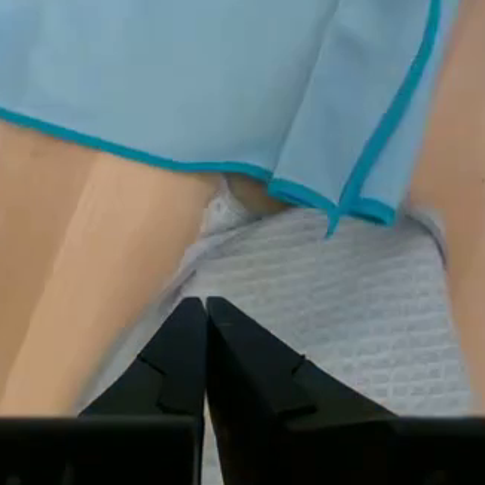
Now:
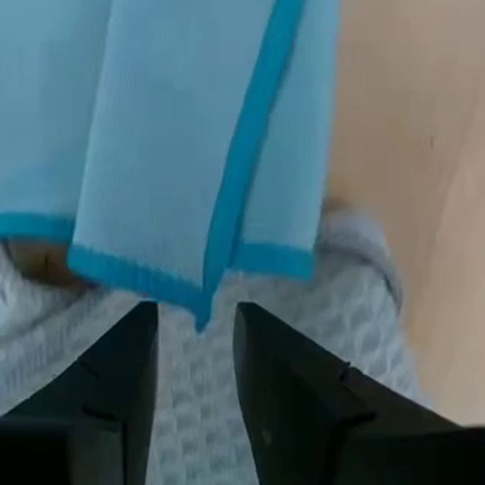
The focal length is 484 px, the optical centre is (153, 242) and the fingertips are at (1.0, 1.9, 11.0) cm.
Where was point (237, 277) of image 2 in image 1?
[349, 221]
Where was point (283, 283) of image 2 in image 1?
[374, 229]
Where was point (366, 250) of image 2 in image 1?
[430, 227]
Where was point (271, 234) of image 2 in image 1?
[376, 195]
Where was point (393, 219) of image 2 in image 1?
[450, 224]
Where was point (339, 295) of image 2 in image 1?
[409, 248]
